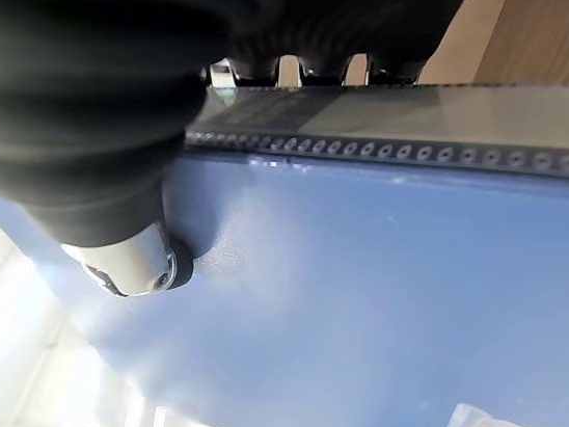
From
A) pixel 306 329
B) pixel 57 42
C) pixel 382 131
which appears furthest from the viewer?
pixel 306 329

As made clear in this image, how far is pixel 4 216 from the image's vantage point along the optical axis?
5.11 inches

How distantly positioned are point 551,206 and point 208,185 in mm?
81

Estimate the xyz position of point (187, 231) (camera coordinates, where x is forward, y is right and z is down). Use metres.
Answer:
(0.111, -0.034, 0.006)

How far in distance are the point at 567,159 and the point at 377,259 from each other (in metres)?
0.046

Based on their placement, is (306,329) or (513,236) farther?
(306,329)

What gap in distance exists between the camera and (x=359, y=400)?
0.143 m

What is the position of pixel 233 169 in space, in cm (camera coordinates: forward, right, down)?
(8.9, -1.4, -1.2)

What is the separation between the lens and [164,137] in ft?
0.222

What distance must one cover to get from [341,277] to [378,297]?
0.014 meters

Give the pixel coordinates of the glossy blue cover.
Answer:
[370, 277]

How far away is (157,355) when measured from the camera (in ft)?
0.560

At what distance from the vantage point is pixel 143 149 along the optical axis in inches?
2.55

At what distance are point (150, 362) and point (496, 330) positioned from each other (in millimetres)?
167

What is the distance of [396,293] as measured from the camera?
0.345ft

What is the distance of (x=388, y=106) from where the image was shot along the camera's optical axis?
0.099 m

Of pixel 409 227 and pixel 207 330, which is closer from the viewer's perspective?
pixel 409 227

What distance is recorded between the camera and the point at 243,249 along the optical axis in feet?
0.360
